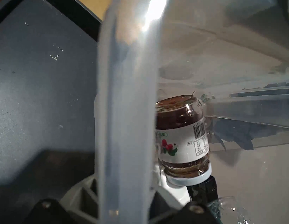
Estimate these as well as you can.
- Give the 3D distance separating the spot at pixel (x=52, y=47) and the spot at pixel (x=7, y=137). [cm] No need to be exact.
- They're about 24 cm apart.
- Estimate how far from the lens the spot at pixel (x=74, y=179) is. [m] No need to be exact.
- Depth: 0.36 m.
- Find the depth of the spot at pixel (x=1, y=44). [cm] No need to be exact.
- About 30 cm.
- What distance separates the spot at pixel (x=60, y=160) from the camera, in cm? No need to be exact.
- Approximately 35 cm.
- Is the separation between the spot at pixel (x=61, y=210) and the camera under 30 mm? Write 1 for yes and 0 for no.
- 0
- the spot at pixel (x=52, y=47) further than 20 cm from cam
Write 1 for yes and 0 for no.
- 1
